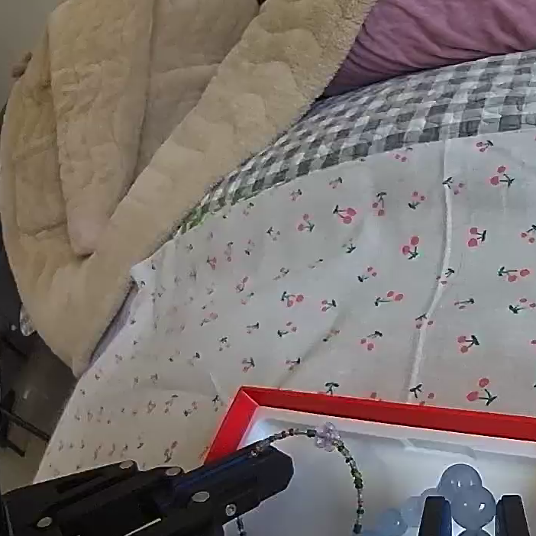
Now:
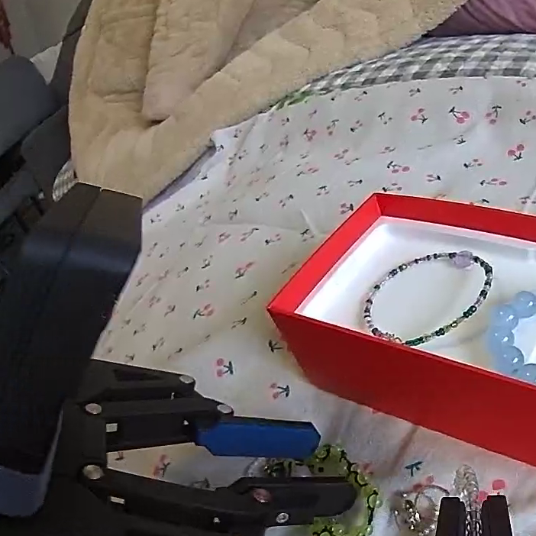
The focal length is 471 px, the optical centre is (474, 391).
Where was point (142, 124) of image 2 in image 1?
[75, 259]
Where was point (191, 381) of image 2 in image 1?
moved
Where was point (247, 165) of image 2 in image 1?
[166, 303]
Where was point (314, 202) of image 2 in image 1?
[217, 361]
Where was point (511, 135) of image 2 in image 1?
[402, 227]
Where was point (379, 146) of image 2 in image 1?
[274, 268]
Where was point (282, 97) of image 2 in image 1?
[185, 216]
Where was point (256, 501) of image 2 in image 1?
moved
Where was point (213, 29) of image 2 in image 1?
[112, 149]
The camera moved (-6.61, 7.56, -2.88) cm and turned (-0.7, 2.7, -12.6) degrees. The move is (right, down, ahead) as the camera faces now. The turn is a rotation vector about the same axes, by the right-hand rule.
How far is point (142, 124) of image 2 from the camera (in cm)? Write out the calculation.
Match in image 1: (75, 259)
Lens distortion: too large to triangulate
Estimated depth ≈ 52.6 cm
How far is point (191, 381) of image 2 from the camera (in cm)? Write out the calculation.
Match in image 1: it moved, so can't triangulate
Estimated depth ≈ 19.1 cm
